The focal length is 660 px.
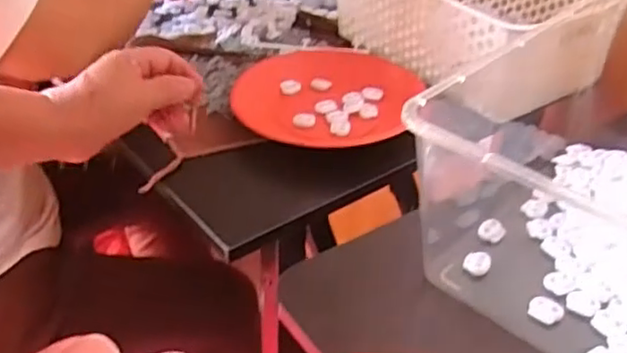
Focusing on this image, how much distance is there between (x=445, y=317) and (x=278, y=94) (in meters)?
0.327

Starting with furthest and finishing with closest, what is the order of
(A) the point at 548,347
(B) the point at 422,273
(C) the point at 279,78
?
(C) the point at 279,78 > (B) the point at 422,273 > (A) the point at 548,347

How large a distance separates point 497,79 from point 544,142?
0.088m

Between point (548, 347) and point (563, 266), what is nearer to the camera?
point (548, 347)

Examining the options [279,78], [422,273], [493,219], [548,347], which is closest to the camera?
[548,347]

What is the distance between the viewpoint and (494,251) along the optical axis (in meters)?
0.526

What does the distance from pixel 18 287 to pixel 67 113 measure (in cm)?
37.3

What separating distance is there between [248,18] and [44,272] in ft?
1.325

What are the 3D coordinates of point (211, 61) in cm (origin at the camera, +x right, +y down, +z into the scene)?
(-12.1, -13.7, 78.8)

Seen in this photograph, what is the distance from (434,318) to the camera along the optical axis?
484mm

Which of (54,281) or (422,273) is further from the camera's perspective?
(54,281)

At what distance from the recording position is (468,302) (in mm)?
488

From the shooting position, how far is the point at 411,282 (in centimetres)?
49.5

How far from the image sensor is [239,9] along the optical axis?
92.9 centimetres

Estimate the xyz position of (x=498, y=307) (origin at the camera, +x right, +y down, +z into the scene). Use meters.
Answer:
(0.135, 0.096, 0.480)

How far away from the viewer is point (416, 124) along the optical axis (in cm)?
40.8

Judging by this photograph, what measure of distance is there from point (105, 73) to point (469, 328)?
1.080ft

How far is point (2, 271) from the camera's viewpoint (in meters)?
0.751

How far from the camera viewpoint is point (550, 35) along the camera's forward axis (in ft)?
2.078

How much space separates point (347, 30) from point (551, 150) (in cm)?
31.4

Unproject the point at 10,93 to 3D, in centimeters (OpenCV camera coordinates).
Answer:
(-20.8, -5.7, 45.3)

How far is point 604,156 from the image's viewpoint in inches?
23.98

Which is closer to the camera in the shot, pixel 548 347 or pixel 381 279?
pixel 548 347
